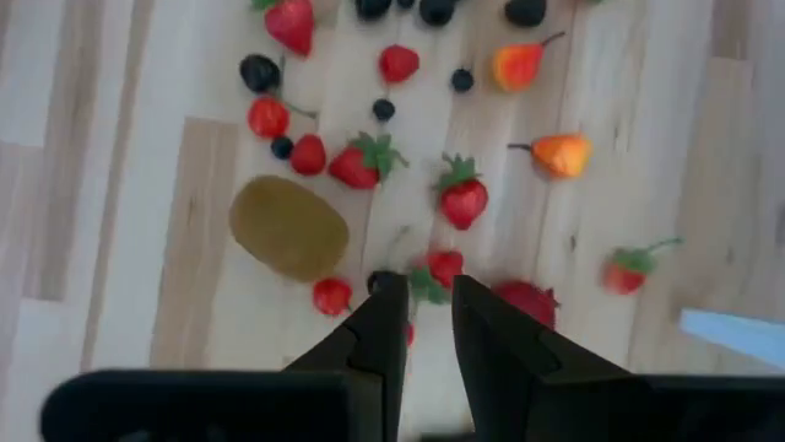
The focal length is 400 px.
Prompt: Someone named the side of the strawberry @ (461,189) that the dark berry @ (260,73) is on and got it wrong. Which side did they name, left or right?
Response: right

Prompt: Does hugging the right side of the frame give more or less clearance from the dark berry @ (260,73) than hugging the left side?
Response: more

Prompt: Suppose a caption reads 'the strawberry @ (461,189) appears on the right side of the kiwi @ (290,228)'. Is the caption correct?
Response: yes

